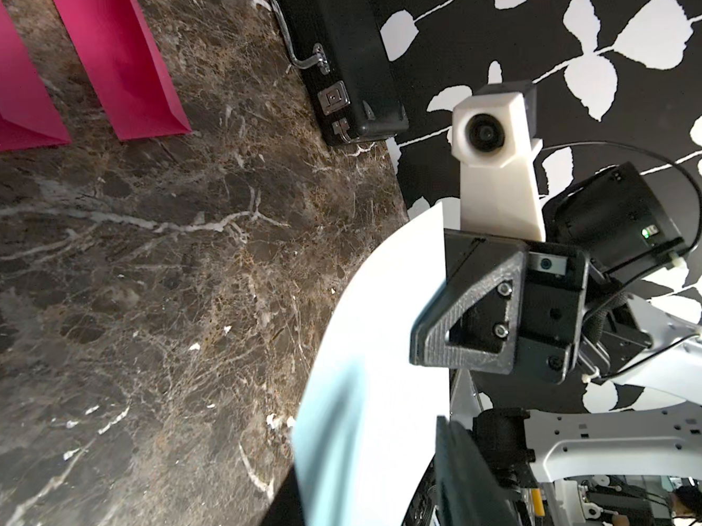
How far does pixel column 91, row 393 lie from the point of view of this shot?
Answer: Looking through the camera, pixel column 91, row 393 is about 0.210 m away.
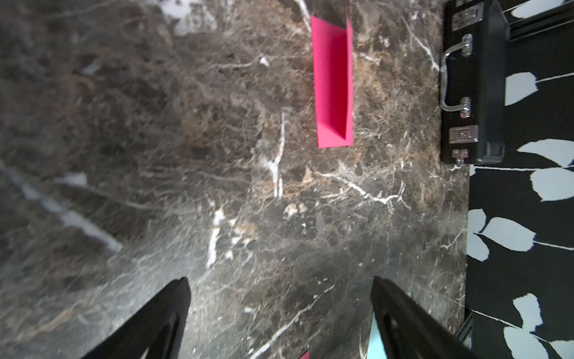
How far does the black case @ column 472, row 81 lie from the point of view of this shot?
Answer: Looking through the camera, the black case @ column 472, row 81 is about 0.359 m away.
